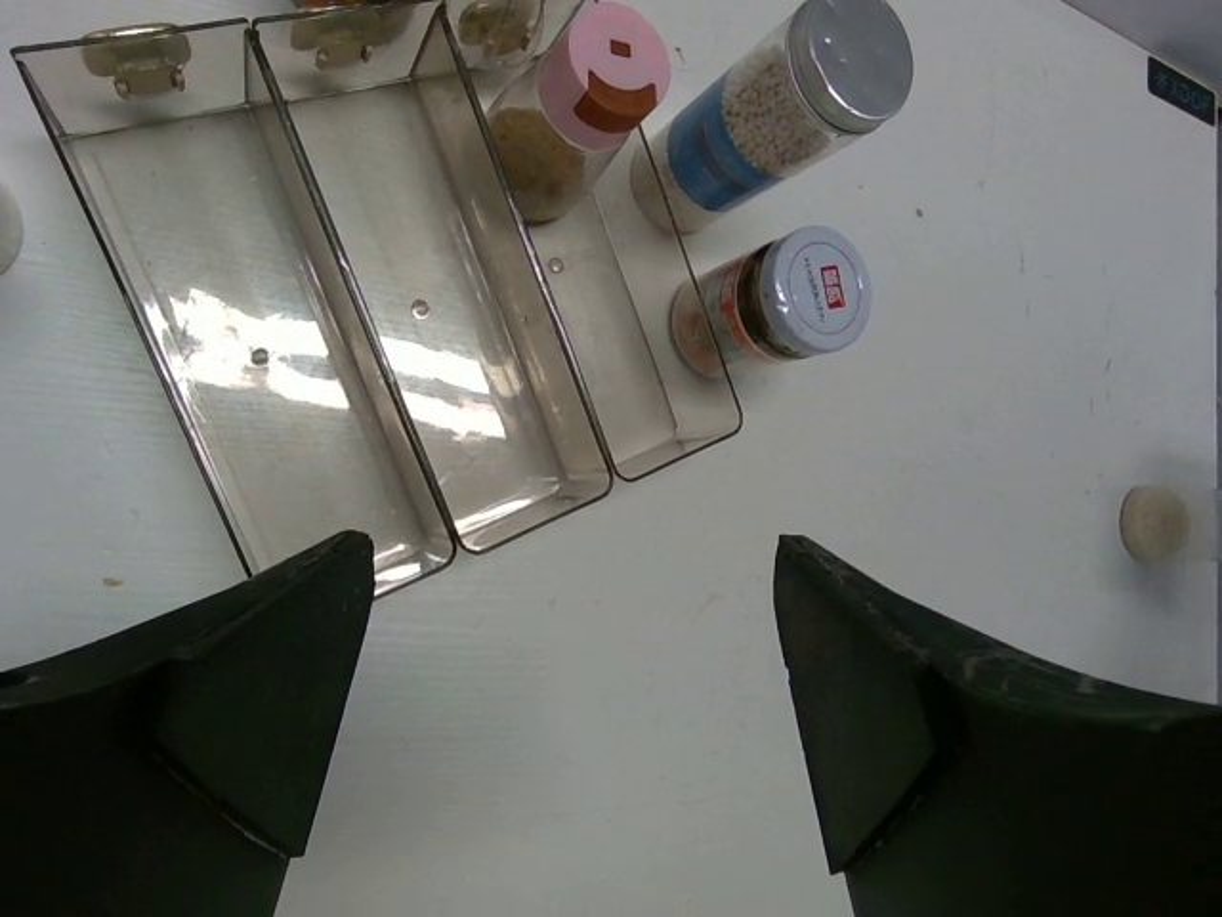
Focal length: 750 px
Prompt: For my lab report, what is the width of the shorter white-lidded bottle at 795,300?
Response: 5.5 cm.

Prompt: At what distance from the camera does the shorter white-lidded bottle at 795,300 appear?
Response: 34.8 cm.

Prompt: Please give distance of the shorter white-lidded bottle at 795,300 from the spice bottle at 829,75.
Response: 9.5 cm.

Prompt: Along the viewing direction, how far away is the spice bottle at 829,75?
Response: 29.1 cm.

